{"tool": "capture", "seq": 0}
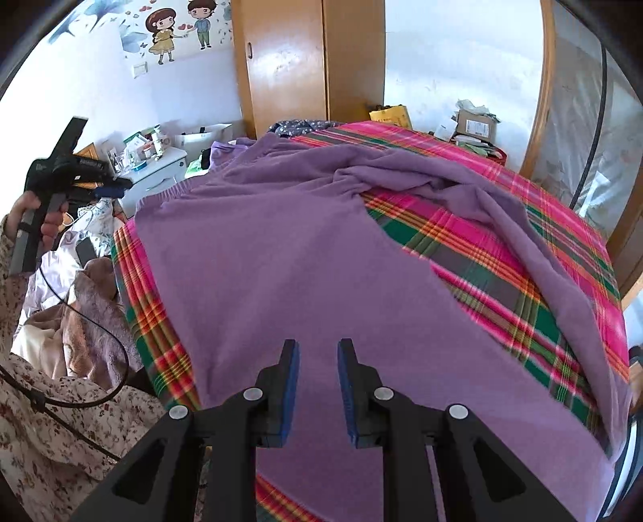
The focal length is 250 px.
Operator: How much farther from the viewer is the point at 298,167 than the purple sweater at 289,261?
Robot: Around 10.2 centimeters
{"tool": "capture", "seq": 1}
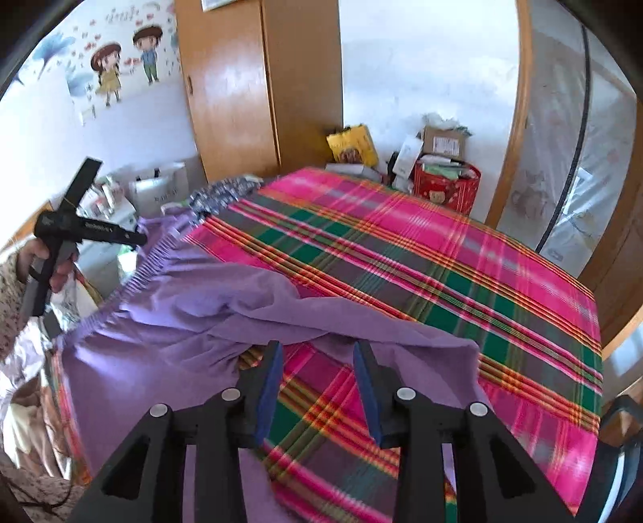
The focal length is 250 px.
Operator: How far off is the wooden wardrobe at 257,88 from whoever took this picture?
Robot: Around 79.1 centimeters
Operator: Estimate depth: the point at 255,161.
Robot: Around 106.2 centimeters
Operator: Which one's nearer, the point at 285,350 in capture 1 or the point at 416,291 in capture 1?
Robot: The point at 285,350 in capture 1
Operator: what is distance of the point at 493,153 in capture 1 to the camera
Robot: Around 84.3 centimeters
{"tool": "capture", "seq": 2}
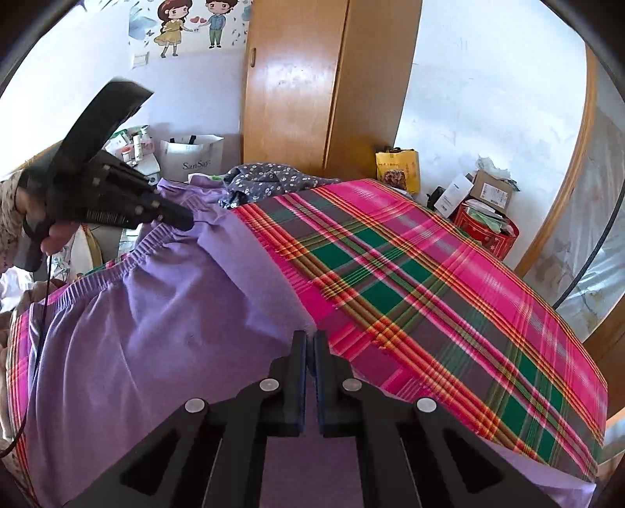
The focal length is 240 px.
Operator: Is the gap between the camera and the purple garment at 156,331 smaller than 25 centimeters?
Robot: Yes
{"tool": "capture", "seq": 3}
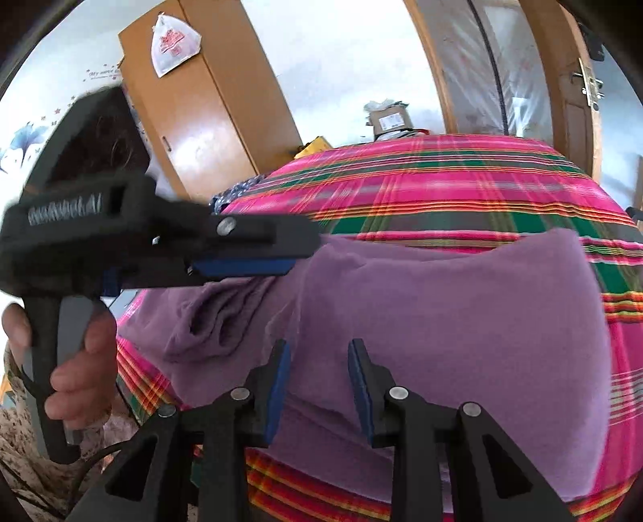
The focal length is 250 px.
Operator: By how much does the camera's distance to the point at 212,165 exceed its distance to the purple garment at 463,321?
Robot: Around 99.5 centimeters
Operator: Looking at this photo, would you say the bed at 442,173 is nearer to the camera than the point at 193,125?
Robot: Yes
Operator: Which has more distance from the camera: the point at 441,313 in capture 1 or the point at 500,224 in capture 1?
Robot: The point at 500,224 in capture 1
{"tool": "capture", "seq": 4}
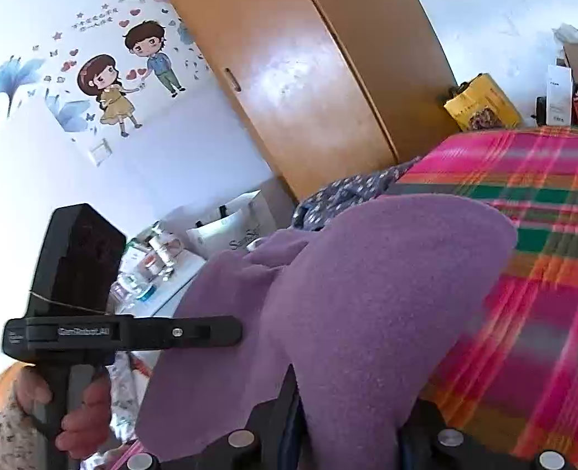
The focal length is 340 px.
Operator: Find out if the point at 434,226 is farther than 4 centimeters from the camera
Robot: Yes
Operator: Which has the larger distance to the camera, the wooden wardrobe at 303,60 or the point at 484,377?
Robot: The wooden wardrobe at 303,60
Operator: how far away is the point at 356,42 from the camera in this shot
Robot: Around 96.5 centimeters
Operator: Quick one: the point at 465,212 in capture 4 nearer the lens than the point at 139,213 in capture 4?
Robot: Yes
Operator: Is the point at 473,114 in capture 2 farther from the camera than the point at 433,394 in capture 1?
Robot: Yes
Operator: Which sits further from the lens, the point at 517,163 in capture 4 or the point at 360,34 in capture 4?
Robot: The point at 360,34 in capture 4
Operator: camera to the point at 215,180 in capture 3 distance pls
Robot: Around 117.6 centimeters
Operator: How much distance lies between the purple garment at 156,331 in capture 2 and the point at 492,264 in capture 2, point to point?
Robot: Around 47.4 centimeters
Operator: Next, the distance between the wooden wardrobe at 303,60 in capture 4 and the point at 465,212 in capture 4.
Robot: Around 105.9 centimeters
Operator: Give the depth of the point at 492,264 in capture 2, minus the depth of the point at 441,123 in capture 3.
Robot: -74.9 centimeters
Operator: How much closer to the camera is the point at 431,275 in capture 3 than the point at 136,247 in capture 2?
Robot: 8.5 centimeters
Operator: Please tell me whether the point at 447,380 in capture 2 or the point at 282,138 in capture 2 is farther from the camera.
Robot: The point at 282,138 in capture 2
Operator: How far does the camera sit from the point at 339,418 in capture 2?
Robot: Around 6.7 centimeters
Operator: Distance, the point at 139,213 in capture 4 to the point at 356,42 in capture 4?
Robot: Around 113.5 centimeters
